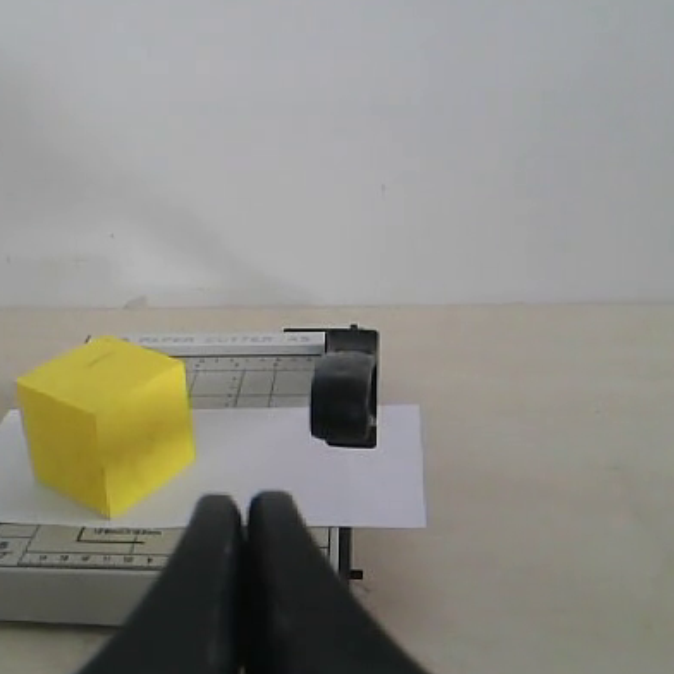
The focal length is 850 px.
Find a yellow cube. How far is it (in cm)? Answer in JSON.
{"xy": [107, 423], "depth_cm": 39.3}
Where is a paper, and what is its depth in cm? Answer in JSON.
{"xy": [253, 449], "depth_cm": 45.7}
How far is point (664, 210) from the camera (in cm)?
63.6
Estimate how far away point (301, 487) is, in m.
0.424
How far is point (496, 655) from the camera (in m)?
0.369
